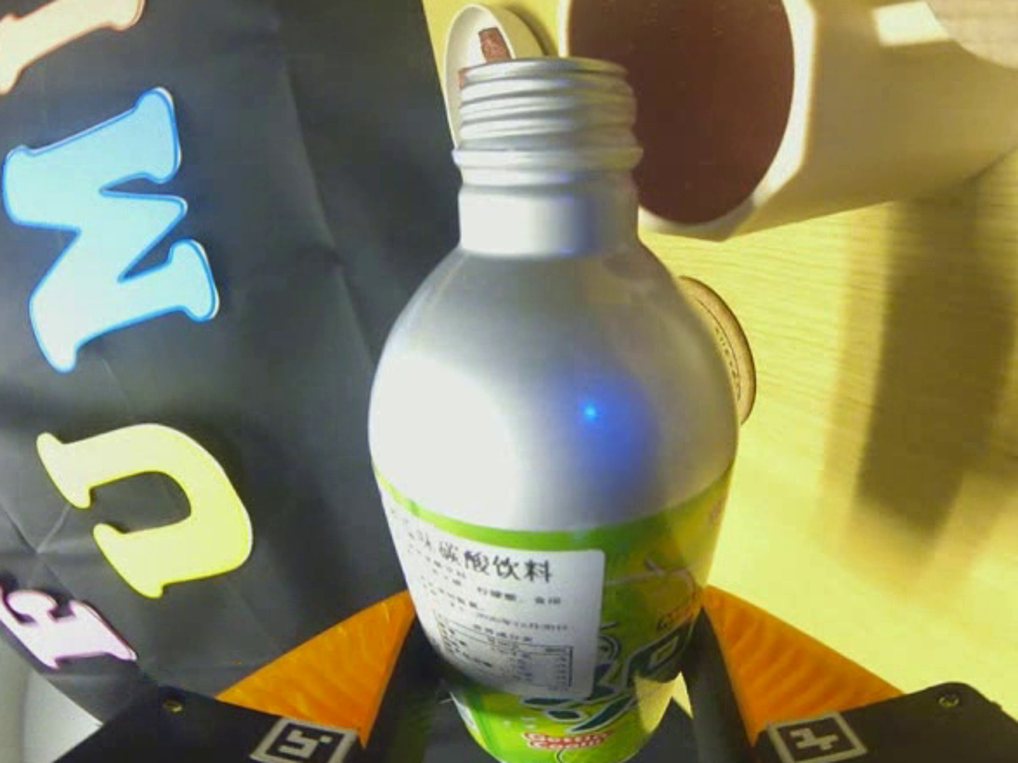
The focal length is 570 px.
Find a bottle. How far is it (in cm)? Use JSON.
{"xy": [550, 399], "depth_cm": 7.4}
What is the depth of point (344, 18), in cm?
58.8
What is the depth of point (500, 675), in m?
0.098
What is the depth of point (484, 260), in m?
0.082
